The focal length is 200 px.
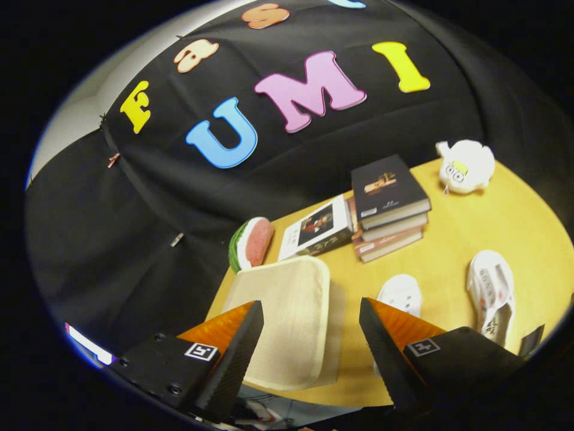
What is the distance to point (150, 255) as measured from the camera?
33.79 inches

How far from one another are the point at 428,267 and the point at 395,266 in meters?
0.082

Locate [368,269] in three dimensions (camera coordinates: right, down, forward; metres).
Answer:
(0.198, 0.153, 0.435)

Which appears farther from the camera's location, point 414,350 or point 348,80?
point 348,80

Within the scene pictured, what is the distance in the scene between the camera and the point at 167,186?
90.8 cm

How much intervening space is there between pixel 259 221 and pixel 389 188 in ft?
1.621

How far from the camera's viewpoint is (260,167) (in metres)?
0.827

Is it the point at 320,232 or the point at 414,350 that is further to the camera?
the point at 320,232

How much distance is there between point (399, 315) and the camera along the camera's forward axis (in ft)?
0.312

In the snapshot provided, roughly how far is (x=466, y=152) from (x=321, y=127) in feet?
1.726

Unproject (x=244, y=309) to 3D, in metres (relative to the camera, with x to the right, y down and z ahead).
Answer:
(-0.033, 0.076, 0.125)

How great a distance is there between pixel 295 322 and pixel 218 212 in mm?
846

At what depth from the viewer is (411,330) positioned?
75 millimetres

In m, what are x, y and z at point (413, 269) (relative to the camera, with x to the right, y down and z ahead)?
(0.275, 0.136, 0.351)

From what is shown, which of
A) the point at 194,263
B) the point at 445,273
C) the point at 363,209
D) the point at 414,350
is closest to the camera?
the point at 414,350

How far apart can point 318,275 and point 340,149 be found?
0.610 m

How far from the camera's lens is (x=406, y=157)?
0.686 meters

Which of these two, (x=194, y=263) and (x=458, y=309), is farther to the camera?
(x=194, y=263)

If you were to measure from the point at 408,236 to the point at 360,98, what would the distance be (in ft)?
1.940

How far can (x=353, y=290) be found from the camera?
41.4 centimetres

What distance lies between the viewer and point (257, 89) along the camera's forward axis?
0.601 metres

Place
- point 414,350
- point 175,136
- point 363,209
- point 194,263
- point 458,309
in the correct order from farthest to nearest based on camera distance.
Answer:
point 194,263 → point 175,136 → point 363,209 → point 458,309 → point 414,350

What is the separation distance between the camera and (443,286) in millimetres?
270
